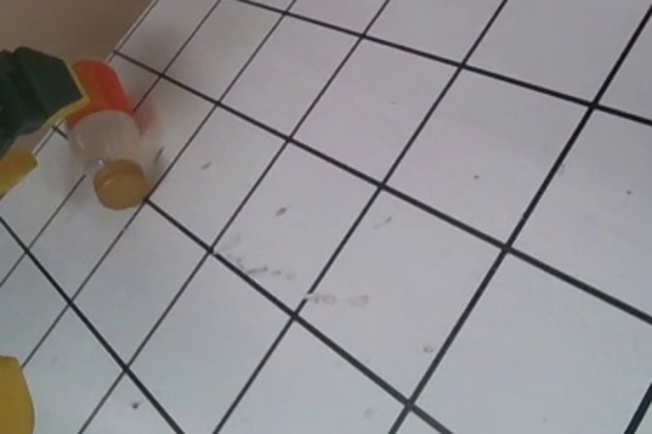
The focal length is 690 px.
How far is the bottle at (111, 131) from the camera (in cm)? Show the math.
True span: about 5.5 cm
Endpoints: (72, 145), (137, 123)
Span in the image = sqrt((137 - 72)^2 + (145 - 123)^2) = 69 px
Distance from the camera = focal length * true span / span in the image = 690 * 5.5 / 69 = 55.0 cm
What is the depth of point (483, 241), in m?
0.395
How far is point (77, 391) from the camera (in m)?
0.495
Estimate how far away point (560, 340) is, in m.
0.345
